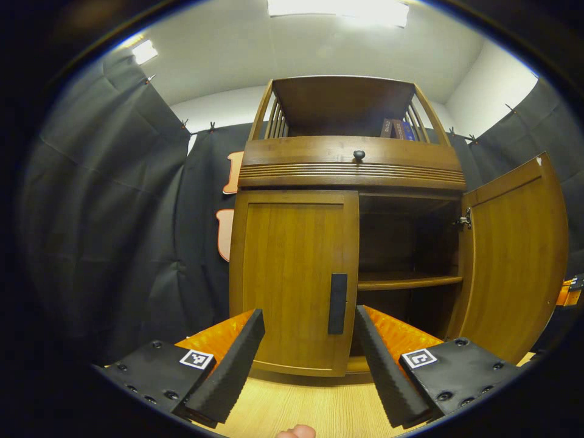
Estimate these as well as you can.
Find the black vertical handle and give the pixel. (337, 302)
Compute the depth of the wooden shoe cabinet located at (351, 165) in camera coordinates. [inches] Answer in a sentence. I'd estimate 15.7 inches.
